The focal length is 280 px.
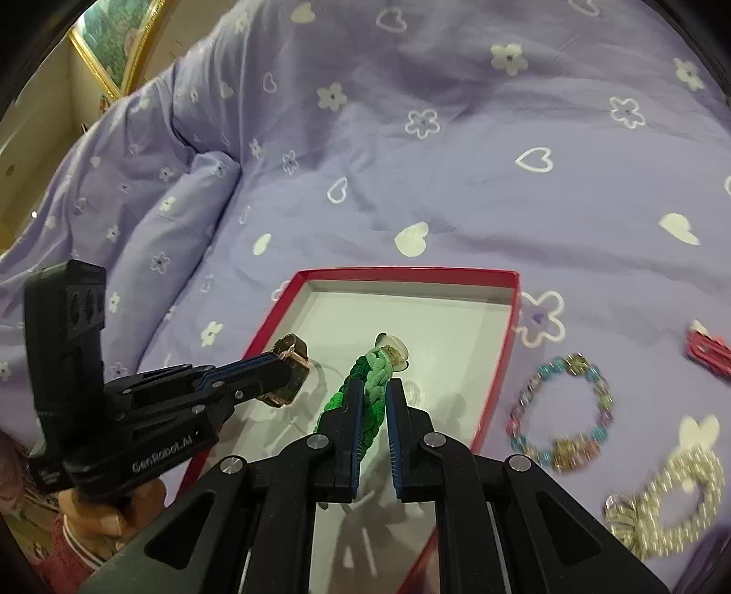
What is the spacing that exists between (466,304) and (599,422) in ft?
0.394

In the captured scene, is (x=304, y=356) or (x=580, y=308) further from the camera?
(x=304, y=356)

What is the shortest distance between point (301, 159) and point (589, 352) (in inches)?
17.49

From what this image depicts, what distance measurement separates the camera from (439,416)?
0.155m

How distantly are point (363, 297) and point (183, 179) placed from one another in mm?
594

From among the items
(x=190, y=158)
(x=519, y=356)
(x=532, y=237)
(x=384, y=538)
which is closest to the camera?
(x=384, y=538)

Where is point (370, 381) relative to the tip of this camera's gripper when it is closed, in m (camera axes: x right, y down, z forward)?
(-0.002, -0.004, 0.002)

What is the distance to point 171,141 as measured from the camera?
0.528 m

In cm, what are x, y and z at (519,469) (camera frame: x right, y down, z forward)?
(4.0, 4.2, 6.0)

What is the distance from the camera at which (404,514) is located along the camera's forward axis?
0.127 metres

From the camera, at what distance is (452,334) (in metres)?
0.183

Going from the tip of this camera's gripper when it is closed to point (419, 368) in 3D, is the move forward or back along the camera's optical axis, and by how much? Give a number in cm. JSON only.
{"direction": "forward", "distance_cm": 5.2}

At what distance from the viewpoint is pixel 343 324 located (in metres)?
0.241

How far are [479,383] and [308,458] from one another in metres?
0.118

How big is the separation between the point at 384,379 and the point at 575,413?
106 millimetres

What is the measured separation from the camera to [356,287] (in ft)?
0.819

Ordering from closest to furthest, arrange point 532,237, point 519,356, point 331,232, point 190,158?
point 519,356, point 532,237, point 331,232, point 190,158

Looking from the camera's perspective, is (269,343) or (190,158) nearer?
(269,343)

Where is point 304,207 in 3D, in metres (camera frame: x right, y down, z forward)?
(-0.096, -0.149, 0.371)

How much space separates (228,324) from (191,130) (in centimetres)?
59.0

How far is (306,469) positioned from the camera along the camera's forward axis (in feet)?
0.209

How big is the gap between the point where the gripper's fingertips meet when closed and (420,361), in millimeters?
63

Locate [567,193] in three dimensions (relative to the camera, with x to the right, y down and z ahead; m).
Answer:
(0.155, -0.095, 0.168)

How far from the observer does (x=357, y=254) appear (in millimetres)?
285

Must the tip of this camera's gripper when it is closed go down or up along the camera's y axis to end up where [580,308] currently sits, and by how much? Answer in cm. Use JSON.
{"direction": "up", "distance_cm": 4.0}

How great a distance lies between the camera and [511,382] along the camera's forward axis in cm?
14.4

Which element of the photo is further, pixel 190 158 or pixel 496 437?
pixel 190 158
